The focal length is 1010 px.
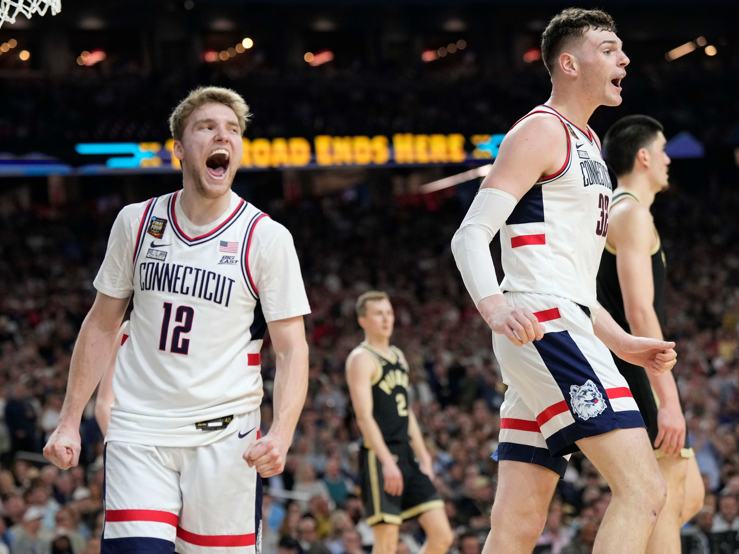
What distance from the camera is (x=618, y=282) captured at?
5.44 meters

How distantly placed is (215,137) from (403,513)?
4.69m

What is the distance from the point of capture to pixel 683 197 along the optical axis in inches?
1165

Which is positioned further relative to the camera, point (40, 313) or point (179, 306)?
point (40, 313)

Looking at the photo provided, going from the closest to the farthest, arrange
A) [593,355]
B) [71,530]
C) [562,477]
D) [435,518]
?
[593,355] < [562,477] < [435,518] < [71,530]

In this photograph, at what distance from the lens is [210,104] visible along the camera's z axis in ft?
14.1

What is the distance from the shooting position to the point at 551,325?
408 cm

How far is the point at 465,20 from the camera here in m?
33.3

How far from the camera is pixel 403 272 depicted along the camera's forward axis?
23757 mm

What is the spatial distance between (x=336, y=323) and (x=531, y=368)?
15635 millimetres

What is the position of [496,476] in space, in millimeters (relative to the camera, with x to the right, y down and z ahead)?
(1641, 2585, 13103)

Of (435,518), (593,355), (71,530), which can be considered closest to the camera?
(593,355)

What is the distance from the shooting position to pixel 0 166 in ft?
67.2

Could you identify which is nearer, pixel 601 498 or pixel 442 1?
pixel 601 498

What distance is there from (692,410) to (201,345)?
13.3 m

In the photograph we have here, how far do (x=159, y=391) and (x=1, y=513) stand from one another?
26.1 feet

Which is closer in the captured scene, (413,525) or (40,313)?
(413,525)

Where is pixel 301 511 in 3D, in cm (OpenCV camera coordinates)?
(-79, 272, 1171)

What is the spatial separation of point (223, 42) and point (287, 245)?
28424 millimetres

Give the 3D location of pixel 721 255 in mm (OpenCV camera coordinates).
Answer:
(8987, -539, 25976)

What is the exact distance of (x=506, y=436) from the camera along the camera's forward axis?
4448 millimetres

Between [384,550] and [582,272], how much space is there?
4.43 metres

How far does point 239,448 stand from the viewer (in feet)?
13.4
